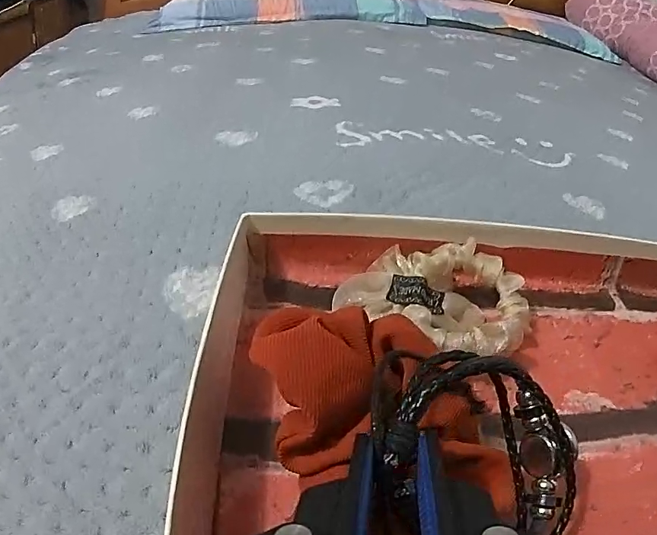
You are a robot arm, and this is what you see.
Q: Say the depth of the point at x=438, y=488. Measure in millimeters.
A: ~84 millimeters
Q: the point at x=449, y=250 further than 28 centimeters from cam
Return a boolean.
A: False
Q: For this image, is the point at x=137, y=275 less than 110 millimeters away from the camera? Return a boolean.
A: False
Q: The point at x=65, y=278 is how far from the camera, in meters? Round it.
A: ~0.25 meters
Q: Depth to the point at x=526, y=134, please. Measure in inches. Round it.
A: ~18 inches
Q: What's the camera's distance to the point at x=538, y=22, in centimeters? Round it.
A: ~113 centimeters
